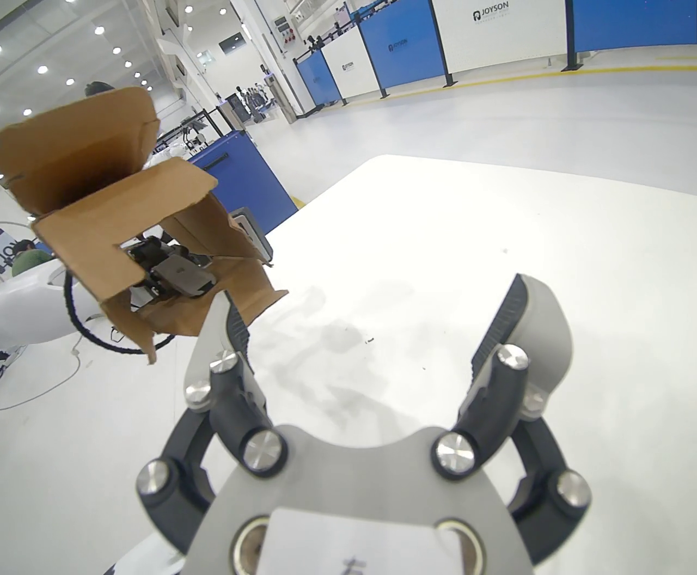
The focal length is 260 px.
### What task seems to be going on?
A robot setup seems to be handling an open cardboard box over a white work surface.

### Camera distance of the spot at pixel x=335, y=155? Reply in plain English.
From where the picture was taken, the spot at pixel x=335, y=155 is about 324.0cm away.

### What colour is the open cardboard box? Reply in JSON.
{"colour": "brown"}

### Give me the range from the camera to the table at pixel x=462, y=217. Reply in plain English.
The depth of the table at pixel x=462, y=217 is 41.7cm.

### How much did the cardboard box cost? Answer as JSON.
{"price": null, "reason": "can't tell from the photo"}

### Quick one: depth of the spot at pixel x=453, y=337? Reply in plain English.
Along the camera's viewing axis, the spot at pixel x=453, y=337 is 28.6cm out.

